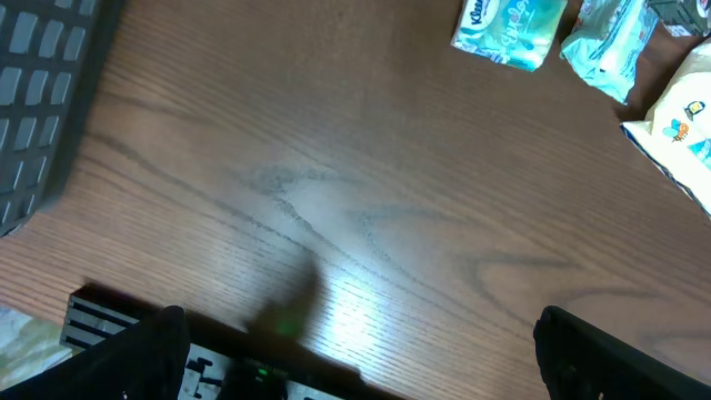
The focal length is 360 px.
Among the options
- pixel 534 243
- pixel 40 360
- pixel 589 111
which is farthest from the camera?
pixel 40 360

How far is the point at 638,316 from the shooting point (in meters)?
0.345

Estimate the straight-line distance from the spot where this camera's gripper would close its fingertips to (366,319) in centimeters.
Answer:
28.1

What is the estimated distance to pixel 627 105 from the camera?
306mm

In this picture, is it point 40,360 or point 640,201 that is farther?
point 40,360

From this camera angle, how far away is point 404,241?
1.126ft

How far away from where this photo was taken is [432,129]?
0.320 m

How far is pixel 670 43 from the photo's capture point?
0.295 m

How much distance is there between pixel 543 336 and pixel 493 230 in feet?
0.848

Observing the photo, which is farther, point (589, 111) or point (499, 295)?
point (499, 295)

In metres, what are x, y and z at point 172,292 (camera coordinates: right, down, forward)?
(-0.192, 0.095, 0.370)

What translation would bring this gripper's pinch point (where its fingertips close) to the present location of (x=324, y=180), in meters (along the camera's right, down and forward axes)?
(-0.030, -0.052, 0.240)

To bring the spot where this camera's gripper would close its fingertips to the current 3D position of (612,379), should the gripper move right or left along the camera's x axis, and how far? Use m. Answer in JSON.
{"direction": "right", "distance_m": 0.047}

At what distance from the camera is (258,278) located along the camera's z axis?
1.182ft

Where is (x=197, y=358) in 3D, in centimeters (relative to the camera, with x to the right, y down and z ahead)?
(-15.7, 15.4, 34.9)

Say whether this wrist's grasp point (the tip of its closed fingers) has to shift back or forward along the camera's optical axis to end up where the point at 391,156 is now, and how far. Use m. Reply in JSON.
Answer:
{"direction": "forward", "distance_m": 0.232}

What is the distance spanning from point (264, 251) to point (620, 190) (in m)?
0.334

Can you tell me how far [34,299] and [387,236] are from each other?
38.1cm

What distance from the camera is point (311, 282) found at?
358mm

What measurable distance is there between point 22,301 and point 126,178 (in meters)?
0.190

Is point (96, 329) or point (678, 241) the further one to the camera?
point (96, 329)

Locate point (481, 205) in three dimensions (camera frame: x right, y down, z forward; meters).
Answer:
(0.113, 0.004, 0.331)

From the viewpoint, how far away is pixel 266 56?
315 mm

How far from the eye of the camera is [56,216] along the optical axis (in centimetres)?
35.9

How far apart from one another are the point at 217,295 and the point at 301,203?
0.133 meters

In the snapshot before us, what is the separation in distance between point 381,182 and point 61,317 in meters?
0.372

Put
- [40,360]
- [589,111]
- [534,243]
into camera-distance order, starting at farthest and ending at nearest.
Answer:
[40,360]
[534,243]
[589,111]
